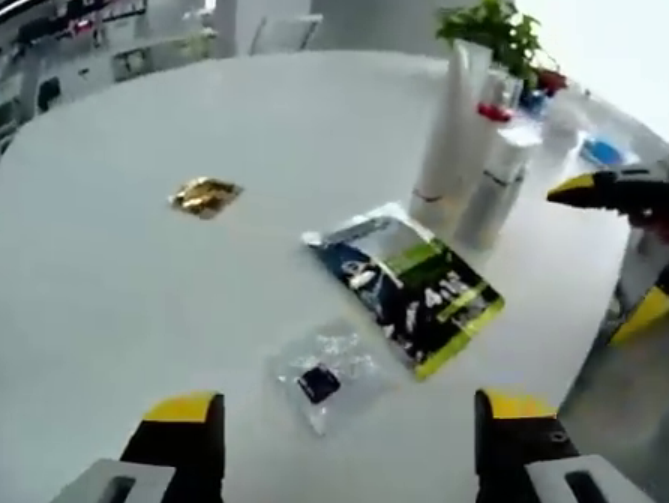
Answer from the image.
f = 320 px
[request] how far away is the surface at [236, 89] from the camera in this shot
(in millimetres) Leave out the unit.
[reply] 622
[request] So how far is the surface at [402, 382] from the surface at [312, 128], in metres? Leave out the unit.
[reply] 0.405
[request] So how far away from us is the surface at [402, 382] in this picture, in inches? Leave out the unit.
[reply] 8.0
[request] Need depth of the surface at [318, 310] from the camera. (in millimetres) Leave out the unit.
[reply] 240
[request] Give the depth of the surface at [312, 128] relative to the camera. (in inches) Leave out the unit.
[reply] 18.8
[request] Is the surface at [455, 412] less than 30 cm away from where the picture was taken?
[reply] Yes.
